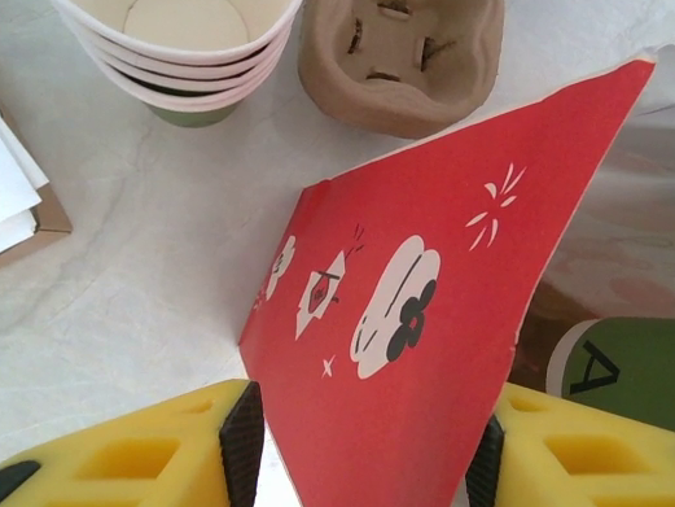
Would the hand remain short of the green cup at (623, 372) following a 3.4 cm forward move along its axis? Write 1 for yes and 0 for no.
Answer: 1
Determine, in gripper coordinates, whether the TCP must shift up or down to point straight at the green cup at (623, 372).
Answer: Down.
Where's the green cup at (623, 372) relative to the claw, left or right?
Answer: Right.
